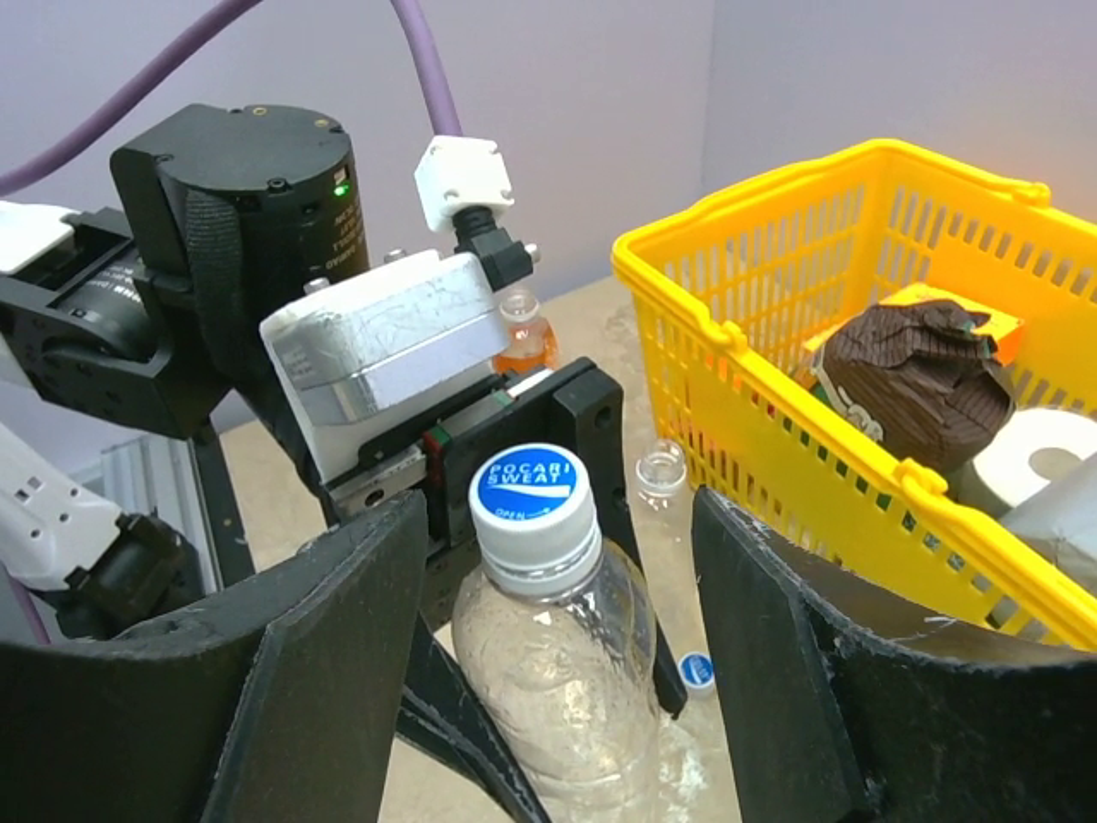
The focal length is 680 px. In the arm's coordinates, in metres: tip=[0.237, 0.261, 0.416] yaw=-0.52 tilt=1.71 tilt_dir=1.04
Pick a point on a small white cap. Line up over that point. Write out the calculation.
Small white cap: pixel (532, 498)
Where the gripper would land: (559, 530)
Error right in the picture ≈ -0.006 m
Error up in the picture ≈ 0.007 m
Picture right, in the arm's axes = (cos(yaw), sin(yaw)) = (cos(-0.52), sin(-0.52)) = (0.868, -0.497)
Picture up, in the arm's axes = (-sin(yaw), cos(yaw)) = (0.497, 0.868)
Move = error right · picture right + error up · picture up = -0.006 · (0.868, -0.497) + 0.007 · (0.497, 0.868) = (-0.002, 0.009) m
New position = tip + move = (0.237, 0.261) + (-0.002, 0.009) = (0.235, 0.270) m
Length of the move = √((-0.002)² + 0.009²) = 0.009 m
Lined up before moving (within 0.02 m)? 0.009 < 0.02, so yes
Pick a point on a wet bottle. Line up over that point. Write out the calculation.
Wet bottle: pixel (554, 618)
Where the gripper would land: (559, 530)
Error right in the picture ≈ -0.004 m
Error up in the picture ≈ -0.006 m
Picture right, in the arm's axes = (cos(yaw), sin(yaw)) = (cos(-0.52), sin(-0.52)) = (0.868, -0.497)
Picture up, in the arm's axes = (-sin(yaw), cos(yaw)) = (0.497, 0.868)
Move = error right · picture right + error up · picture up = -0.004 · (0.868, -0.497) + (-0.006) · (0.497, 0.868) = (-0.006, -0.003) m
New position = tip + move = (0.237, 0.261) + (-0.006, -0.003) = (0.231, 0.258) m
Length of the move = √((-0.006)² + (-0.003)²) = 0.007 m
Lined up before moving (within 0.02 m)? 0.007 < 0.02, so yes
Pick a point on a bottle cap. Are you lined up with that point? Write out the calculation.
Bottle cap: pixel (695, 667)
Where the gripper would land: (559, 530)
Error right in the picture ≈ 0.068 m
Error up in the picture ≈ 0.155 m, ignoring height (the point only appears below the landing spot because of the viewpoint)
Picture right, in the arm's axes = (cos(yaw), sin(yaw)) = (cos(-0.52), sin(-0.52)) = (0.868, -0.497)
Picture up, in the arm's axes = (-sin(yaw), cos(yaw)) = (0.497, 0.868)
Move = error right · picture right + error up · picture up = 0.068 · (0.868, -0.497) + 0.155 · (0.497, 0.868) = (0.136, 0.101) m
New position = tip + move = (0.237, 0.261) + (0.136, 0.101) = (0.373, 0.362) m
Length of the move = √(0.136² + 0.101²) = 0.169 m
Lined up (within 0.02 m)? 0.169 ≥ 0.02, so no
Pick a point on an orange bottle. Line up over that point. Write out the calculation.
Orange bottle: pixel (532, 350)
Where the gripper would land: (559, 530)
Error right in the picture ≈ -0.042 m
Error up in the picture ≈ 0.340 m
Picture right, in the arm's axes = (cos(yaw), sin(yaw)) = (cos(-0.52), sin(-0.52)) = (0.868, -0.497)
Picture up, in the arm's axes = (-sin(yaw), cos(yaw)) = (0.497, 0.868)
Move = error right · picture right + error up · picture up = -0.042 · (0.868, -0.497) + 0.340 · (0.497, 0.868) = (0.133, 0.316) m
New position = tip + move = (0.237, 0.261) + (0.133, 0.316) = (0.370, 0.577) m
Length of the move = √(0.133² + 0.316²) = 0.343 m
Lined up before moving (within 0.02 m)? 0.343 ≥ 0.02, so no
